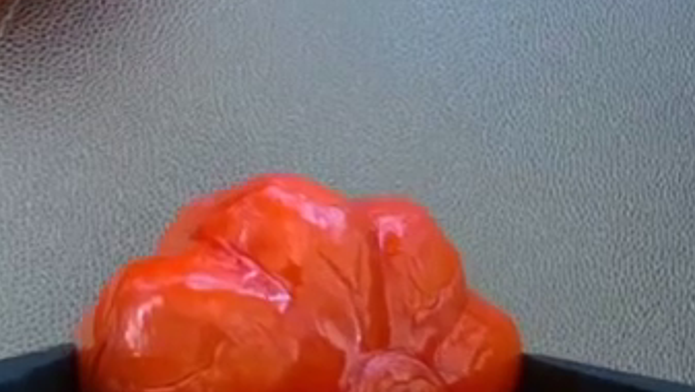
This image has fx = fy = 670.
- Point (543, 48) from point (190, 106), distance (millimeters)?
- 79 mm
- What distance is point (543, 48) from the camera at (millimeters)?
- 159 mm
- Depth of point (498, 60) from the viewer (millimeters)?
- 156 mm
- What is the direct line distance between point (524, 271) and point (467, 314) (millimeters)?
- 47 mm
